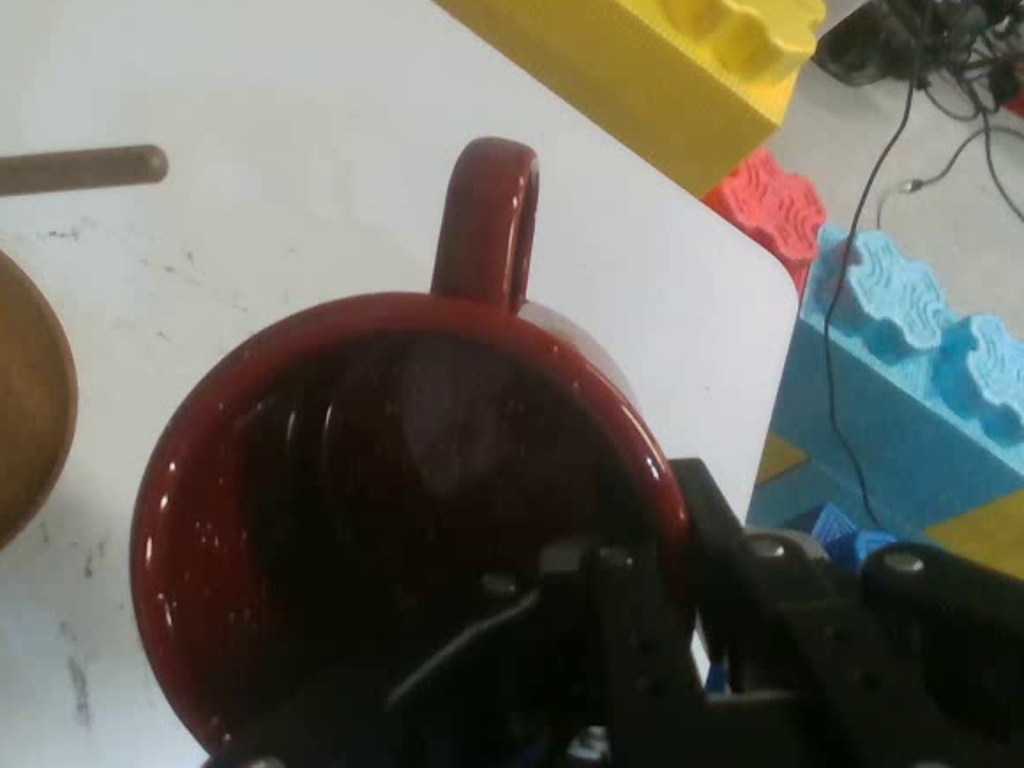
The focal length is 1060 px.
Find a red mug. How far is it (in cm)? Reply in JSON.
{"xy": [391, 449], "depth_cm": 22.4}
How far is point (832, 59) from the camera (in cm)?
181.8
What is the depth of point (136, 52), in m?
0.480
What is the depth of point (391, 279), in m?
0.487
